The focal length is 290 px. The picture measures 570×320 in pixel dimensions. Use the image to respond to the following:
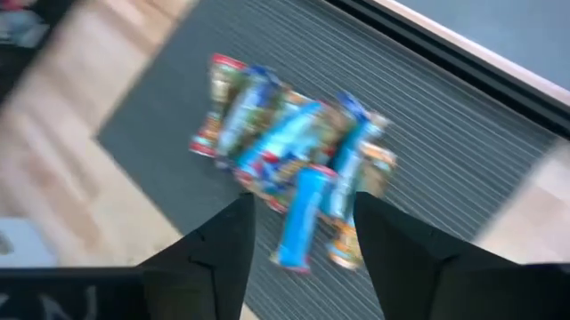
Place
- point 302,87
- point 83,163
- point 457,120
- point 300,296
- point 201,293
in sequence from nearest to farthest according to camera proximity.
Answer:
1. point 201,293
2. point 457,120
3. point 300,296
4. point 302,87
5. point 83,163

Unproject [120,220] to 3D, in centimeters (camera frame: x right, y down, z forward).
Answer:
(-23.4, 8.8, 41.9)

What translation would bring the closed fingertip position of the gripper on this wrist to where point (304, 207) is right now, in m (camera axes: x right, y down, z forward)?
(0.013, 0.033, 0.201)

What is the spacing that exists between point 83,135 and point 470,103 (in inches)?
21.42

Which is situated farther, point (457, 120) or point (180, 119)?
point (180, 119)

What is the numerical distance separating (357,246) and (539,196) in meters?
0.182

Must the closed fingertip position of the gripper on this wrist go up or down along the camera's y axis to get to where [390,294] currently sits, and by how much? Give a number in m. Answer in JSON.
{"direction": "down", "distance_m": 0.019}

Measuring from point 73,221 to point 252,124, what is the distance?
0.334 meters

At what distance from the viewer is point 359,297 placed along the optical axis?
314 millimetres

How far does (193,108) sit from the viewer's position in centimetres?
40.9

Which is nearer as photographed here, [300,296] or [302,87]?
[300,296]

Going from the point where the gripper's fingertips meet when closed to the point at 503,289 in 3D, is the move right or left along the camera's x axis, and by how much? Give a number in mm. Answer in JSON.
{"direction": "right", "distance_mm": 23}

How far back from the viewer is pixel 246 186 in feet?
1.144

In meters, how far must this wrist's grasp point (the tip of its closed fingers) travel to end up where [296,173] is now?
0.201

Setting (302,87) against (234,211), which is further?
(302,87)

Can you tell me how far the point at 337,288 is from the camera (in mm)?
321

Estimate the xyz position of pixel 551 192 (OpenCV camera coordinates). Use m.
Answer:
(0.261, 0.032, 0.278)

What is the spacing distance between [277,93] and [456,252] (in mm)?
310

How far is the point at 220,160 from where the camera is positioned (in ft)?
1.075

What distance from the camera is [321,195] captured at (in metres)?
0.310

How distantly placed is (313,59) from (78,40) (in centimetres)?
41.9

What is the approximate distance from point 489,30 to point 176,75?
1.307ft

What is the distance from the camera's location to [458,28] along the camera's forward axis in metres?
0.325

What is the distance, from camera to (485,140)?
11.80 inches

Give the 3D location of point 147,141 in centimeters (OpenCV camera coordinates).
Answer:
(-19.7, -2.5, 42.4)

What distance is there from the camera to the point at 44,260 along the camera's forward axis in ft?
1.394

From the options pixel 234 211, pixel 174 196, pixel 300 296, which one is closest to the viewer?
pixel 234 211
